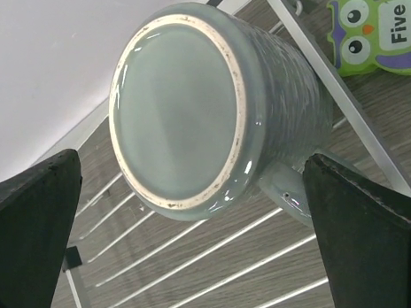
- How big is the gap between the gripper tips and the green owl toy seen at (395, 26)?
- 151 millimeters away.
